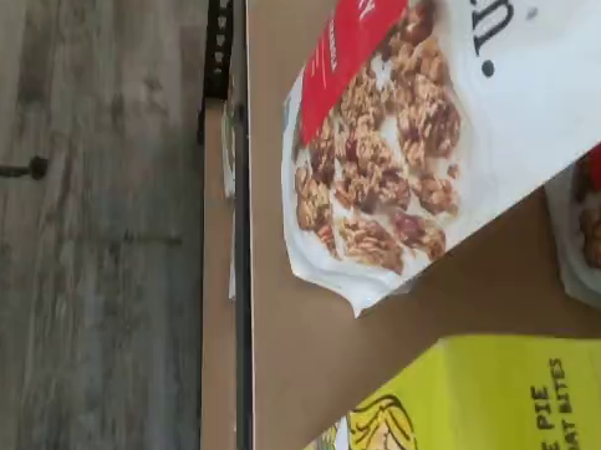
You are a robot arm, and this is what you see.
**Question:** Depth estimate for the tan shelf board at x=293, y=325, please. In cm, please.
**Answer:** 32.3 cm

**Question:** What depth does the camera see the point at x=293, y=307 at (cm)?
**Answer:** 32.7 cm

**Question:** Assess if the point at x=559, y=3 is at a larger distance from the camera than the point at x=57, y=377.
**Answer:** no

